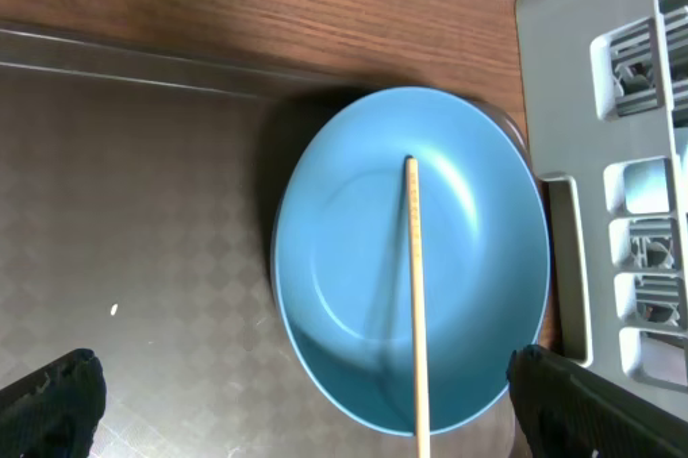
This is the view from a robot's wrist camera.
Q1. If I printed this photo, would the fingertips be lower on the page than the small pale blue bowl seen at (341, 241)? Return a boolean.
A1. True

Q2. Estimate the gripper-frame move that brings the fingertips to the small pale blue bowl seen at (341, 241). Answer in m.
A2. 0.025 to the right, 0.068 down, 0.178 forward

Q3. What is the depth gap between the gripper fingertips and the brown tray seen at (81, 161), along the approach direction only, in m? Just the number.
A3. 0.146

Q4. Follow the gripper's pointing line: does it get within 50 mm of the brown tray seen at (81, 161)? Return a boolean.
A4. False

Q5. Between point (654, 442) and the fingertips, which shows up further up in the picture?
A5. The fingertips

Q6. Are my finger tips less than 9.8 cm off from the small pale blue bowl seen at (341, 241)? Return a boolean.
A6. False

